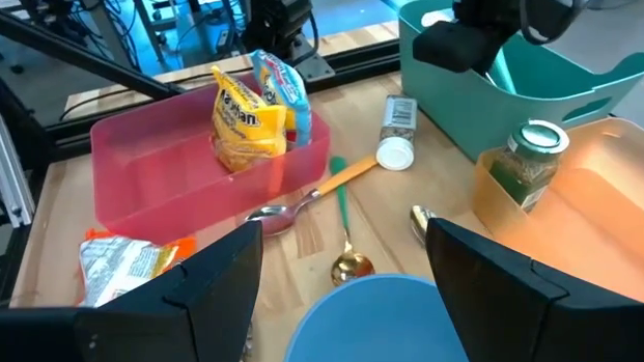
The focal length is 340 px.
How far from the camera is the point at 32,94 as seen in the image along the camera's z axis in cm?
223.2

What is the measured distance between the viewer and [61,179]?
0.448 metres

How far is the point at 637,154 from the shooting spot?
0.369 meters

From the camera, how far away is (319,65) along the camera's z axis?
0.558 metres

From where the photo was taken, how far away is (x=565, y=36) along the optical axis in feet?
7.600

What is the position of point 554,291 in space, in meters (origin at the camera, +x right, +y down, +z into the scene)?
(0.044, 0.021, 0.064)

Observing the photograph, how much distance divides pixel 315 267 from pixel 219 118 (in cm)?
20.4

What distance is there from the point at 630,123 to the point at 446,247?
395mm

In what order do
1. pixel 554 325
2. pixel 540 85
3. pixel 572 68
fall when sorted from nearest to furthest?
pixel 554 325 < pixel 572 68 < pixel 540 85

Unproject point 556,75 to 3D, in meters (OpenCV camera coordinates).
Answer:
(0.311, -0.140, 0.447)

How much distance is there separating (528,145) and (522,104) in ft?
0.200

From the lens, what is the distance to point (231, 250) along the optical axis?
0.083m

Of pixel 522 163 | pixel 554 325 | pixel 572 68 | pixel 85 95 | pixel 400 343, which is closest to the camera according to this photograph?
pixel 554 325

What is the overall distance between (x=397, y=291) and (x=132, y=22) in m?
2.620

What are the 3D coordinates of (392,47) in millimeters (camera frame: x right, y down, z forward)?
(128, -243, 614)

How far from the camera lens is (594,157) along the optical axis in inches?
15.59

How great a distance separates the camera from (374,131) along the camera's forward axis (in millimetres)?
478

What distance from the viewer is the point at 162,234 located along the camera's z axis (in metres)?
0.350

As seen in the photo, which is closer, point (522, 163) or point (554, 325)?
point (554, 325)

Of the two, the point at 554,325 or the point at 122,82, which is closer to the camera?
the point at 554,325

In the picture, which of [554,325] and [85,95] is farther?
[85,95]

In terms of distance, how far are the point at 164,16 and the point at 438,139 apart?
2.752 meters

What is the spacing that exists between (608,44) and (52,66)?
12.809 ft
